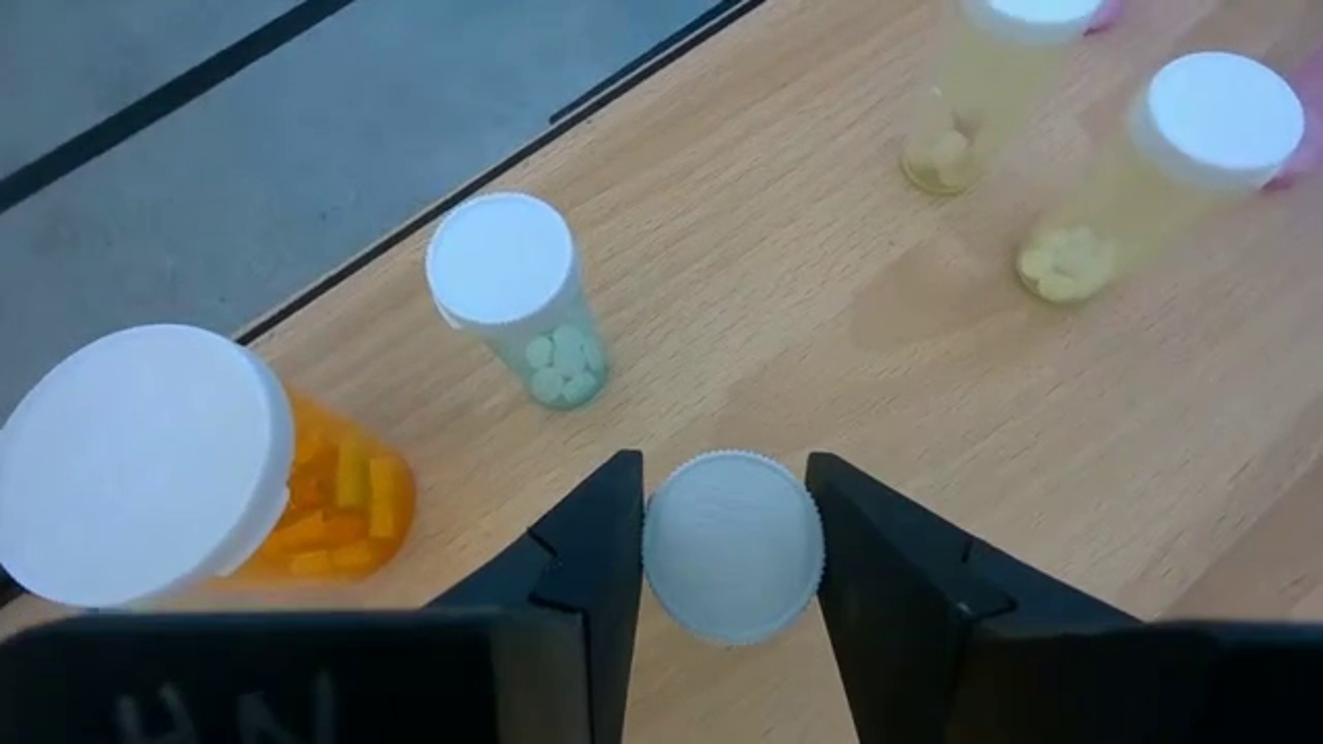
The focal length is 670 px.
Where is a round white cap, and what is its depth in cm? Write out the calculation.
Position in the image: (732, 525)
Endpoints: (733, 451), (733, 643)
Size in pixels = 643 - 451 = 192 px
Real size ≈ 2.8 cm
Depth = focal length * real size / size in pixels = 670 * 2.8 / 192 = 9.8 cm
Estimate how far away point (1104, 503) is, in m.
0.159
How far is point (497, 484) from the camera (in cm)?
16.7
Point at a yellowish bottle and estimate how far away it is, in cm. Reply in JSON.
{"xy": [1206, 143], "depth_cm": 11.9}
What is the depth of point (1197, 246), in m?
0.179
